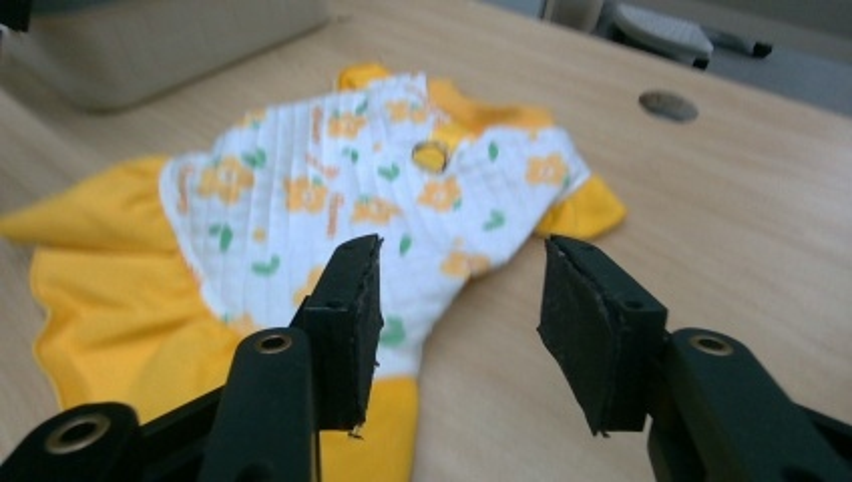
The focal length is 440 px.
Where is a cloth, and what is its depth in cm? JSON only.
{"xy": [195, 233], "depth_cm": 23.4}
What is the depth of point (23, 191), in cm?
27.5
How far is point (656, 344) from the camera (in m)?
0.070
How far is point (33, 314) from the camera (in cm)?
21.7
